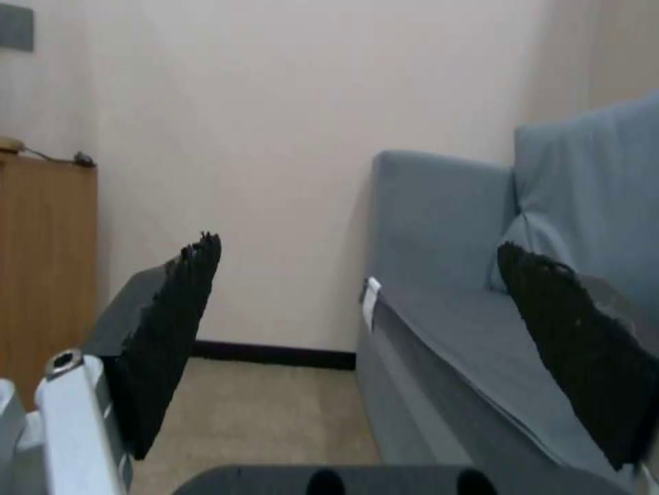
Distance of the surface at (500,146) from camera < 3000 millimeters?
yes
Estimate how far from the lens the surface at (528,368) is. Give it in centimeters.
42.9 centimeters
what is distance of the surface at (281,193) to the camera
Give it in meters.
1.129 meters
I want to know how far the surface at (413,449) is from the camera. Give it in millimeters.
549 millimeters
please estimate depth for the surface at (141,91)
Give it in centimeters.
105.5 centimeters
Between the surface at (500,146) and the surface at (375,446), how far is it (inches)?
35.7 inches
